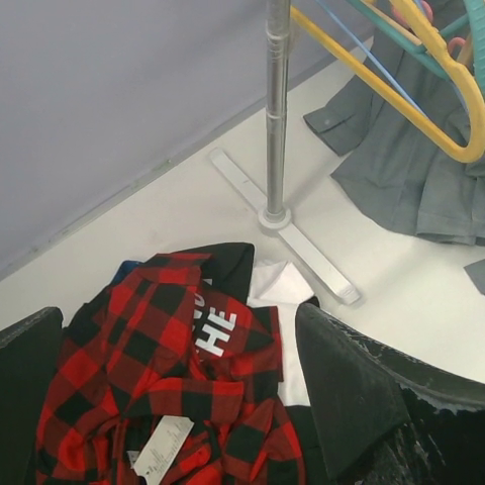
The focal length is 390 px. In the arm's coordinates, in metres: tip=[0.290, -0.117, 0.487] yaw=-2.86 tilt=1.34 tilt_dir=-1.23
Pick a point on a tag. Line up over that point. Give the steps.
Tag: at (155, 460)
Spot straight below the gripper: (260, 414)
Gap right in the picture ≈ -0.119 m
Gap up in the picture ≈ -0.050 m
Picture right, in the arm's axes = (cos(yaw), sin(yaw)) = (cos(-2.86), sin(-2.86)) = (-0.961, -0.278)
Picture up, in the arm's axes = (-sin(yaw), cos(yaw)) = (0.278, -0.961)
Move = gap right · picture right + gap up · picture up = -0.119 · (-0.961, -0.278) + (-0.050) · (0.278, -0.961) = (0.100, 0.081) m
Goal = tip + move = (0.290, -0.117) + (0.100, 0.081) = (0.390, -0.036) m
Distance to move = √(0.100² + 0.081²) = 0.129 m
Lined up before moving (within 0.02 m)? 0.129 ≥ 0.02, so no
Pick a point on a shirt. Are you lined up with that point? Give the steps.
Shirt: at (164, 344)
Spot straight below the gripper: (260, 414)
Gap right in the picture ≈ -0.108 m
Gap up in the picture ≈ 0.078 m
Picture right, in the arm's axes = (cos(yaw), sin(yaw)) = (cos(-2.86), sin(-2.86)) = (-0.961, -0.278)
Picture up, in the arm's axes = (-sin(yaw), cos(yaw)) = (0.278, -0.961)
Move = gap right · picture right + gap up · picture up = -0.108 · (-0.961, -0.278) + 0.078 · (0.278, -0.961) = (0.125, -0.045) m
Goal = tip + move = (0.290, -0.117) + (0.125, -0.045) = (0.415, -0.162) m
Distance to move = √(0.125² + (-0.045)²) = 0.133 m
Lined up (within 0.02 m)? 0.133 ≥ 0.02, so no
